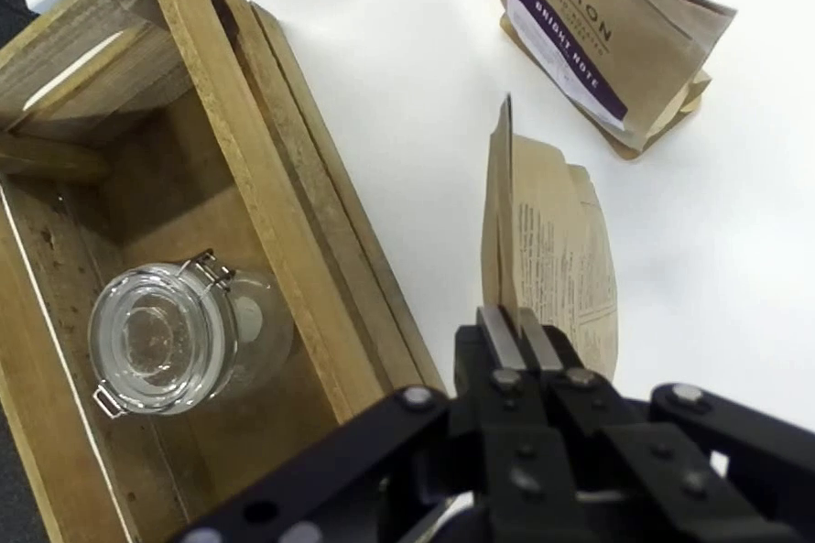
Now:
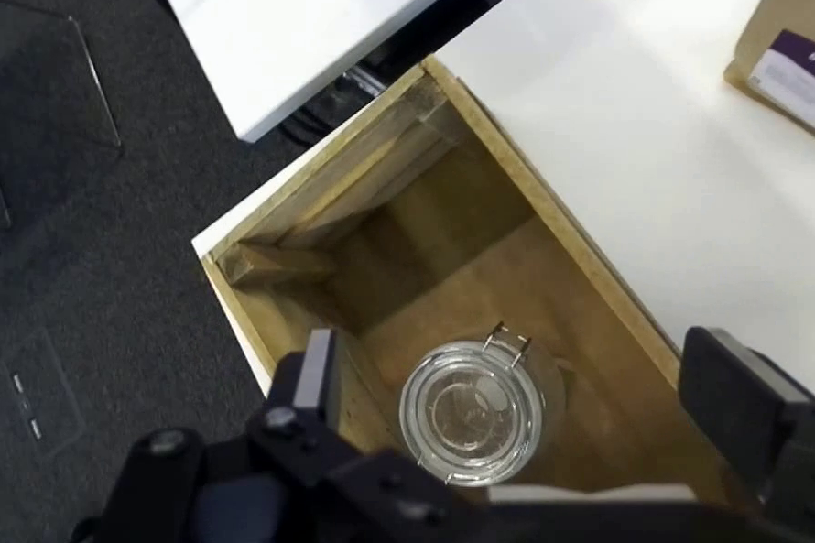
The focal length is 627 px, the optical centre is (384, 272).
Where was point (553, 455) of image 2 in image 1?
[275, 389]
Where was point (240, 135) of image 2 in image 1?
[31, 6]
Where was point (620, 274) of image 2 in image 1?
[371, 221]
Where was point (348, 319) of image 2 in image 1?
[113, 226]
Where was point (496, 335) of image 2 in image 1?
[201, 262]
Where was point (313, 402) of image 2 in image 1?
on the gripper
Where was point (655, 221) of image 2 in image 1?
[413, 170]
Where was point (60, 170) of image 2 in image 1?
out of view
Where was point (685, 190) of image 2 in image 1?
[446, 142]
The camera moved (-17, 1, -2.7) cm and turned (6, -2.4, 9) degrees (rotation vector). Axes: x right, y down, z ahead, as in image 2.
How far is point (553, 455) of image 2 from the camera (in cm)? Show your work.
Same point in image 1: (275, 389)
Lens distortion: small
Corrected for the turn = (275, 389) rotated by (-6, 2.4, -9) degrees = (324, 471)
Shift in x = 324 - 553 = -229 px
Pixels from centre = 324 - 384 = -60 px
Depth = (focal length * move right - pixels from centre * move ahead) / shift = (627 * (-17) - (-60) * (-2.7)) / (-229) = (-10659 - 162) / (-229) = -10821 / (-229) = 47.3 cm
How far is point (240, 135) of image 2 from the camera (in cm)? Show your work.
Same point in image 1: (31, 6)
Lens distortion: small
Corrected for the turn = (31, 6) rotated by (-6, 2.4, -9) degrees = (46, 138)
Shift in x = 46 - 240 = -194 px
Pixels from centre = 46 - 384 = -338 px
Depth = (focal length * move right - pixels from centre * move ahead) / shift = (627 * (-17) - (-338) * (-2.7)) / (-194) = (-10659 - 912.6) / (-194) = -11571.6 / (-194) = 59.6 cm
